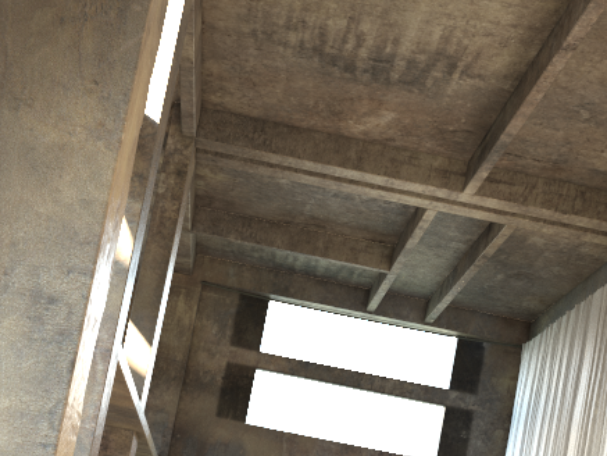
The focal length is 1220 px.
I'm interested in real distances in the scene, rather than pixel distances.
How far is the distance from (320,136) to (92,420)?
9.78 metres

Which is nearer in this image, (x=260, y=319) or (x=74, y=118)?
(x=74, y=118)

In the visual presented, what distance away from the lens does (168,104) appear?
44.7 feet

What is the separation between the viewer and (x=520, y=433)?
27559mm

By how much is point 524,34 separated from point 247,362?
1453 centimetres

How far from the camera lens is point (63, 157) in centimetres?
567

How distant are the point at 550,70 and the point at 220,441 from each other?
49.9 feet

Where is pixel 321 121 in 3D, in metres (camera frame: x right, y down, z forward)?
(0.29, -1.68, 20.59)

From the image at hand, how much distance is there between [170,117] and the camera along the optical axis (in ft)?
68.4

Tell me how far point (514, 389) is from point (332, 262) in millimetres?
6570

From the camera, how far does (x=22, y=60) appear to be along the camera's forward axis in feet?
19.0

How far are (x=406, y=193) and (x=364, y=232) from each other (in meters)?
4.26

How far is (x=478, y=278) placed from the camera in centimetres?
2728

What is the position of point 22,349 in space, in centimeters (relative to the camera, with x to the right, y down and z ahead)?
(-125, 53, 540)

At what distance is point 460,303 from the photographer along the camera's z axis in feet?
96.8

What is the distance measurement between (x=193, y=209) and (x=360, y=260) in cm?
364

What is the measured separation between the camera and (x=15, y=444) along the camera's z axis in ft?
17.3

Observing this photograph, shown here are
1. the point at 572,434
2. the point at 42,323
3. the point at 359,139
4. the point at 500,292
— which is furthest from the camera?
the point at 500,292

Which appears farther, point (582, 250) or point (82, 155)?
point (582, 250)

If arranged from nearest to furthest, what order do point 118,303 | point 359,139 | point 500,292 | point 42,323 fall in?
point 42,323 < point 118,303 < point 359,139 < point 500,292

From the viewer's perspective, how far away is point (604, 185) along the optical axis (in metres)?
20.9

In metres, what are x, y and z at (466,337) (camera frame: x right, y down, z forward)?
(3.97, 2.65, 29.98)

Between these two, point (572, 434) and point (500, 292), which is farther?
point (500, 292)
